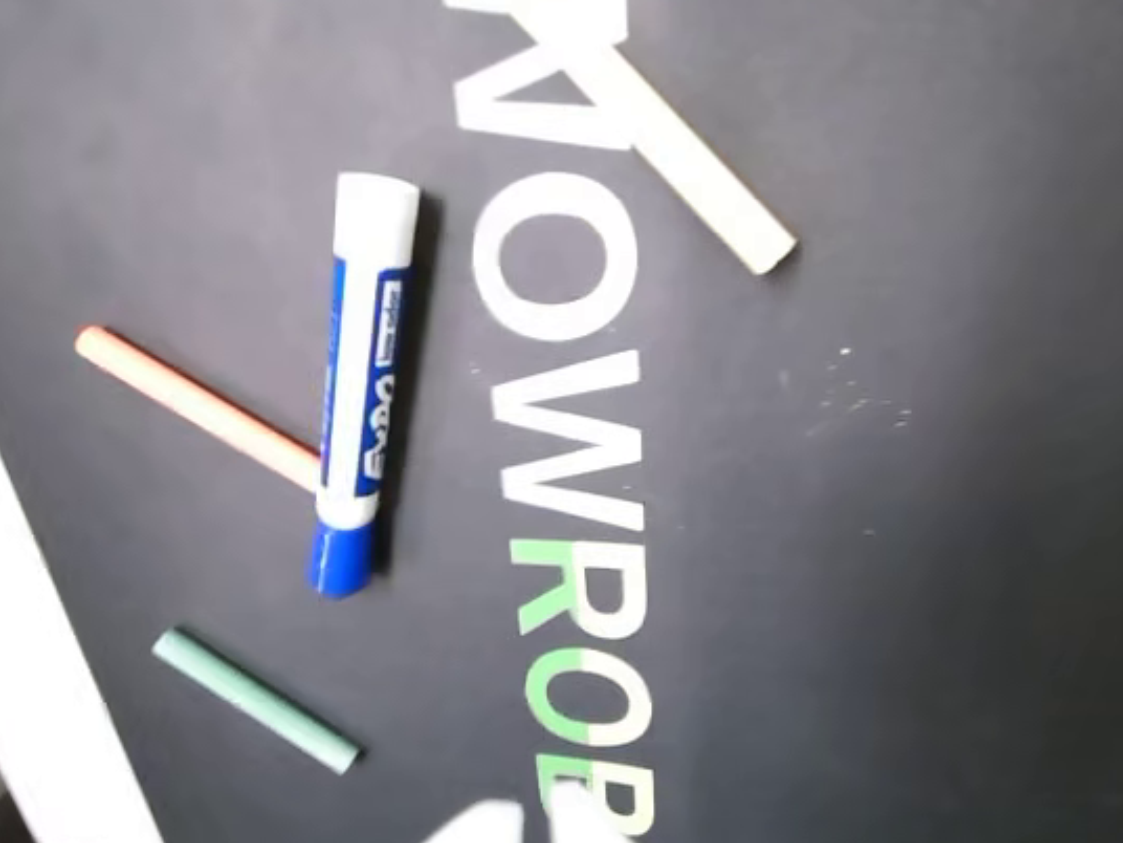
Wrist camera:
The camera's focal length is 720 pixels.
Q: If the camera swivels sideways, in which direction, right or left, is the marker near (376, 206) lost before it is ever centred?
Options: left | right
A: right
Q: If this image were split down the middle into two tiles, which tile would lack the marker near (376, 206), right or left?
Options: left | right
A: right
